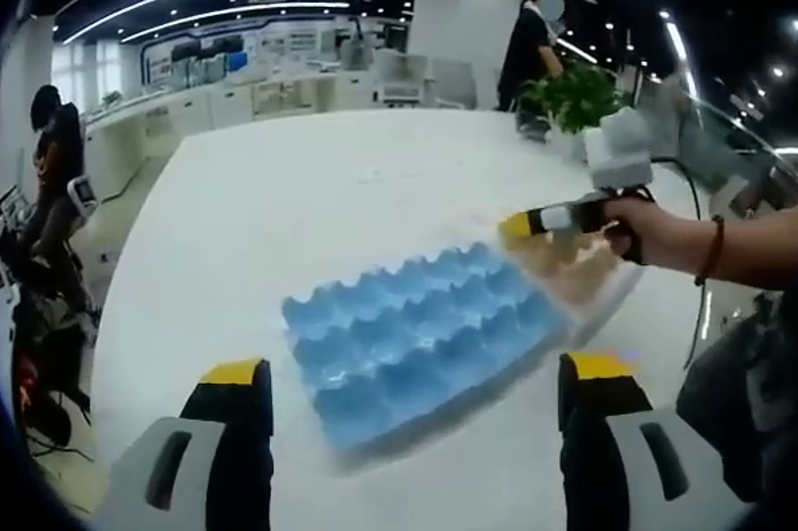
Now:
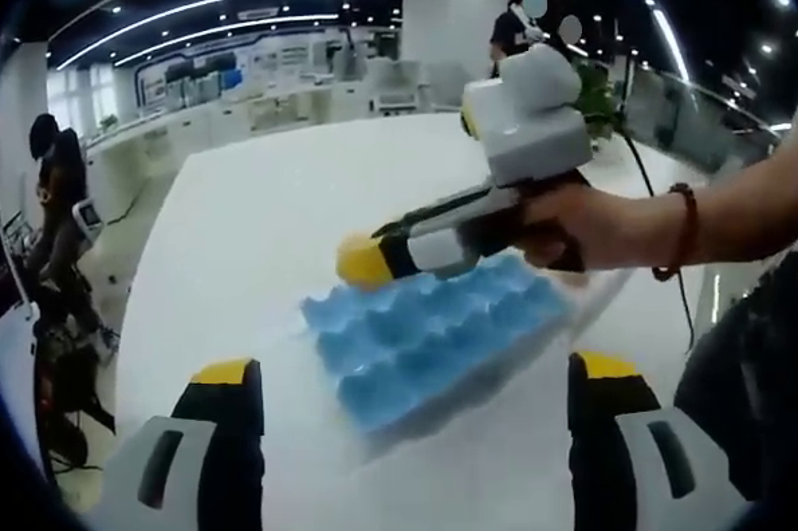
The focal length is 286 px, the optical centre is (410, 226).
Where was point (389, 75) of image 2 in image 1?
[396, 68]
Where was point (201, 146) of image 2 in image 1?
[202, 128]
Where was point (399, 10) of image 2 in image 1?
[410, 3]
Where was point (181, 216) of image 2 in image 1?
[172, 200]
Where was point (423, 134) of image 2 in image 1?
[425, 129]
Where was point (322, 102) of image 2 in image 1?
[326, 90]
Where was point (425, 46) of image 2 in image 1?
[434, 40]
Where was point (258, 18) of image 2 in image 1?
[268, 1]
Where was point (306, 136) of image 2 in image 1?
[306, 123]
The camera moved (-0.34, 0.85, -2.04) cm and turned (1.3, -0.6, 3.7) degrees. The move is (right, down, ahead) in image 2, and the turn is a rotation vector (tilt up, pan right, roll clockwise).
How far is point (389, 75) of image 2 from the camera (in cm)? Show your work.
In image 1: (396, 68)
Lens distortion: too large to triangulate
Depth ~ 277.0 cm
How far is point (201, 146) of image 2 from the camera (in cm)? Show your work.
In image 1: (202, 128)
Lens distortion: too large to triangulate
Depth ~ 199.2 cm
